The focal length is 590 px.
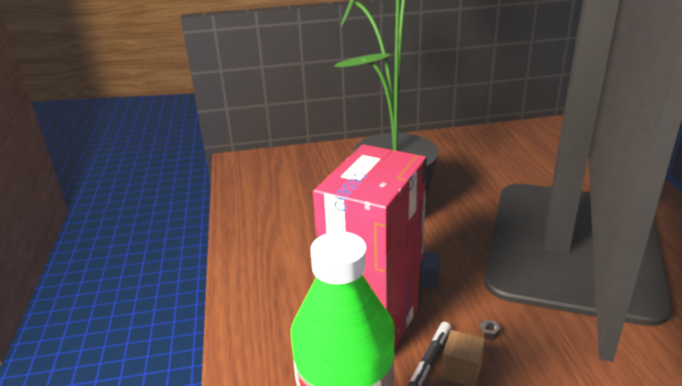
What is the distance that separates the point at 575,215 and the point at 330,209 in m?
0.281

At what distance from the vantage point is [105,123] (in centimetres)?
254.0

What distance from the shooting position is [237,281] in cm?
61.4

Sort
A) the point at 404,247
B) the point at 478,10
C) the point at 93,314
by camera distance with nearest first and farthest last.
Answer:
the point at 404,247 < the point at 478,10 < the point at 93,314

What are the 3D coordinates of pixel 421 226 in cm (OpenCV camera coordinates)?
(7.0, 2.9, 51.7)

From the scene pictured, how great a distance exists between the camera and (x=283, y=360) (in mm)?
517

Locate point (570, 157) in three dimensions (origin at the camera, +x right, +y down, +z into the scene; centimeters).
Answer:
(21.9, -3.4, 56.1)

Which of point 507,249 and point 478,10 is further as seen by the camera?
point 478,10

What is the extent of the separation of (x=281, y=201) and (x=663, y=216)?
45.5cm

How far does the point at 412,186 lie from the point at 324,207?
0.242ft

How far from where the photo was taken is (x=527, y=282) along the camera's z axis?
0.578m

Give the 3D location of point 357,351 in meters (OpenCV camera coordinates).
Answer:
(0.009, 0.089, 0.328)

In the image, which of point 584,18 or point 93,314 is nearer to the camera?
point 584,18

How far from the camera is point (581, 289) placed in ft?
1.856

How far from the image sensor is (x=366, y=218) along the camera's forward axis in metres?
0.439

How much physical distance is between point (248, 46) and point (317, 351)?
1.838 ft

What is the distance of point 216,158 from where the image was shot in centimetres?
85.7

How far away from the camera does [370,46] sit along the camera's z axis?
0.826m

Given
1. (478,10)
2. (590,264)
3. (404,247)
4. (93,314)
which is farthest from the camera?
(93,314)

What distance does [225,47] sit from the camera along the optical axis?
0.793 metres

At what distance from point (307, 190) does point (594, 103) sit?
36.9cm

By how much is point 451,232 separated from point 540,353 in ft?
0.633

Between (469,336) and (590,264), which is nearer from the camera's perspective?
(469,336)
